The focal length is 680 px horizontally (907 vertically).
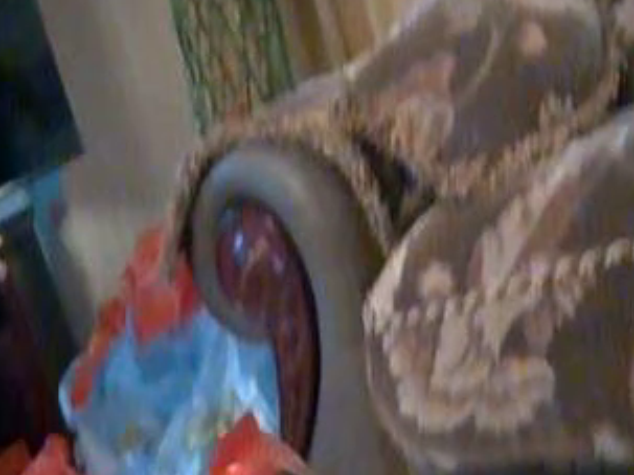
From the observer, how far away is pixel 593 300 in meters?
0.67

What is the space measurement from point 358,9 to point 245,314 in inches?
69.52

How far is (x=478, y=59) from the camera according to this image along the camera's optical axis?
86.5 cm

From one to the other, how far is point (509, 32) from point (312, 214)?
0.29 meters

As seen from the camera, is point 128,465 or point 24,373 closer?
point 128,465

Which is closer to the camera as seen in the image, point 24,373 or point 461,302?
point 461,302

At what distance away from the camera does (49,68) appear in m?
2.13

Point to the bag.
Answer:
[254, 457]

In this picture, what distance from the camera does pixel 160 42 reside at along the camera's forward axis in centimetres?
259.9

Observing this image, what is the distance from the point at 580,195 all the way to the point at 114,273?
205.7 centimetres

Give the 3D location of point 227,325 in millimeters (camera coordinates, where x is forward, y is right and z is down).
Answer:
(1050, -143, 103)

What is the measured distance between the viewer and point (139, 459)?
124.1cm

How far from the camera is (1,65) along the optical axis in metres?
2.08

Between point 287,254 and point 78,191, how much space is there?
1.69 metres

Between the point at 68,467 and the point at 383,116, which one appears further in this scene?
the point at 68,467

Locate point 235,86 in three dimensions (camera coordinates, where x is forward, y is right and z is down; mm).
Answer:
(1958, -241, -324)

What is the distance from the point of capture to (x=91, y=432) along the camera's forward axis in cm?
128.9

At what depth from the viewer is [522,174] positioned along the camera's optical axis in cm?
79.3
